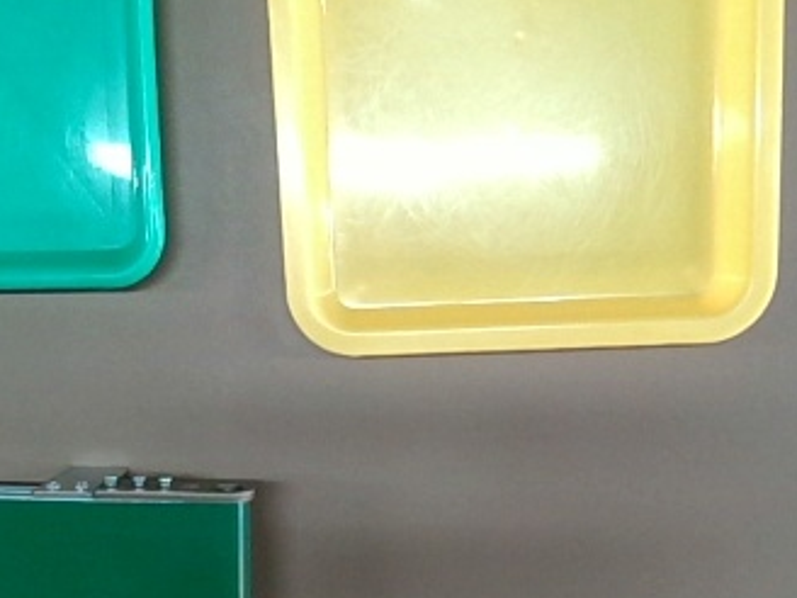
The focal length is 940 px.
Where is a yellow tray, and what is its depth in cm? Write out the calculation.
Pixel: (526, 32)
Edge pixels: (275, 97), (778, 97)
Apparent size = 778 - 275 = 503 px
Real size ≈ 26.4 cm
Depth = focal length * real size / apparent size = 940 * 26.4 / 503 = 49.3 cm
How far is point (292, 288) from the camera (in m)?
0.512
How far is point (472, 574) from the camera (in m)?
0.562
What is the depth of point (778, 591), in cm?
55.9
